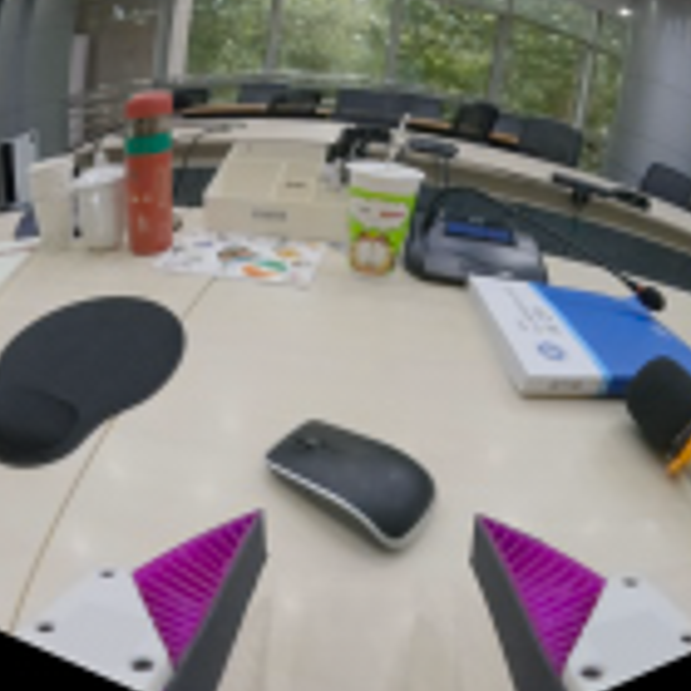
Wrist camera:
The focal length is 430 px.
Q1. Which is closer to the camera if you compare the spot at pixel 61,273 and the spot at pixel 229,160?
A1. the spot at pixel 61,273

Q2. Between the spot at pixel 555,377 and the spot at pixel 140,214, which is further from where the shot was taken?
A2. the spot at pixel 140,214

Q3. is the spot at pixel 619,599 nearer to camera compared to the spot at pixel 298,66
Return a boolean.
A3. true

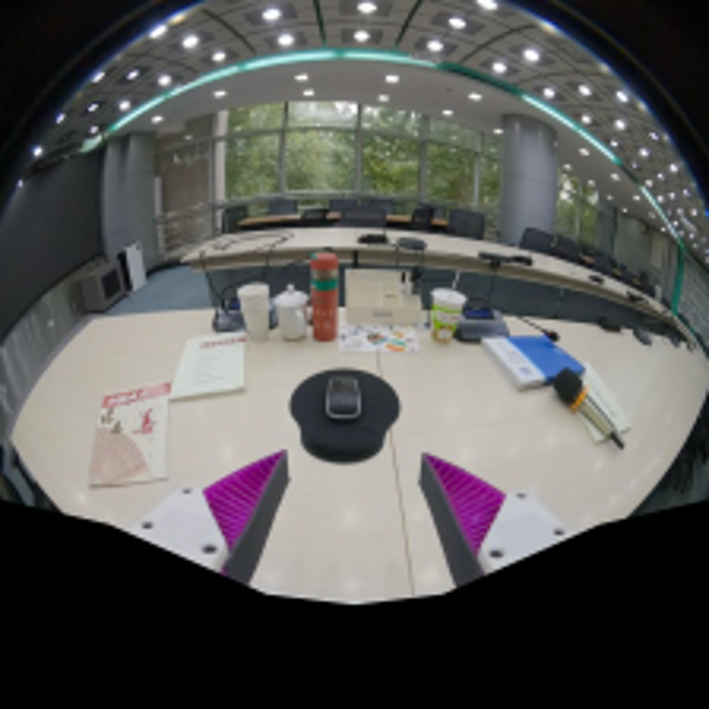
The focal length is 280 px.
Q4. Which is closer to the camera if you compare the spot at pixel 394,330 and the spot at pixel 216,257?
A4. the spot at pixel 394,330

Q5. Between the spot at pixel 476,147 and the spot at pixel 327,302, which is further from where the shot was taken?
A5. the spot at pixel 476,147

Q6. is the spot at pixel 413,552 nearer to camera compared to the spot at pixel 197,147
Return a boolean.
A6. true

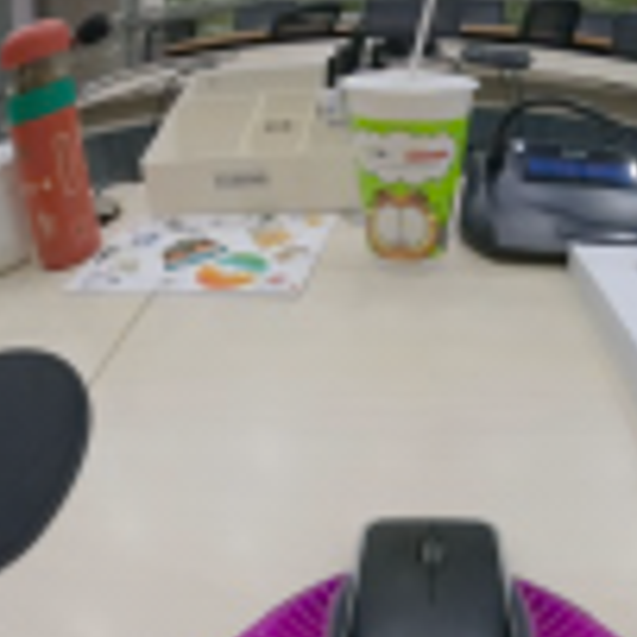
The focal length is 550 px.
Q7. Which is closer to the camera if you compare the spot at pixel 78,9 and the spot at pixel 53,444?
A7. the spot at pixel 53,444

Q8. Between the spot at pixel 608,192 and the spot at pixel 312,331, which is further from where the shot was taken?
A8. the spot at pixel 608,192

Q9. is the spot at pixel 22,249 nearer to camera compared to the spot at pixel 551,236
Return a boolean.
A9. false

